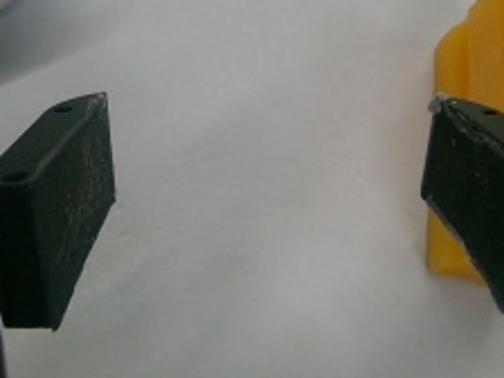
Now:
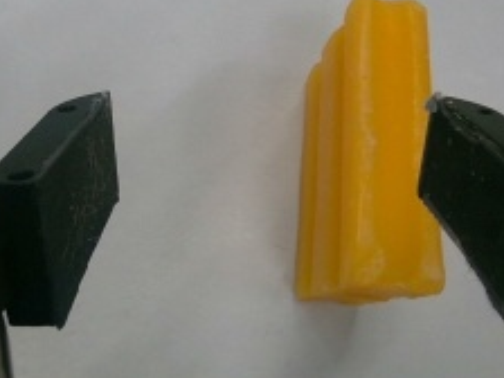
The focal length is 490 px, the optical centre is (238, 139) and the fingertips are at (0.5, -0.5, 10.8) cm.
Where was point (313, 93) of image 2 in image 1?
[455, 55]
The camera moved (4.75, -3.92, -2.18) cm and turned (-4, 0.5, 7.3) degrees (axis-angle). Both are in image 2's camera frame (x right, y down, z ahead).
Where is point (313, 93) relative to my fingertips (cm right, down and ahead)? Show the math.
In image 1: (455, 55)
Lens distortion: small
With the camera's turn undone = (455, 55) rotated by (4, -0.5, -7.3) degrees = (439, -7)
Disparity in x = 439 - 313 = 126 px
Pixels from centre = 439 - 238 = 201 px
Depth = (focal length * move right - pixels from centre * move ahead) / disparity = (490 * 4.75 - 201 * (-2.18)) / 126 = (2327.5 - (-438.18)) / 126 = 2765.68 / 126 = 21.9 cm
Right of the camera = (x - centre x) * depth / focal length = (313 - 238) * 21.9 / 490 = 3.4 cm
Down from the camera = (y - centre y) * depth / focal length = (93 - 139) * 21.9 / 490 = -2.1 cm
Offset = (right, down, depth) - fingertips = (3.4, -2.1, 21.9) - (0.5, -0.5, 10.8) = (2.9, -1.6, 11.1) cm
If I closed now, would that point be between the fingertips? no
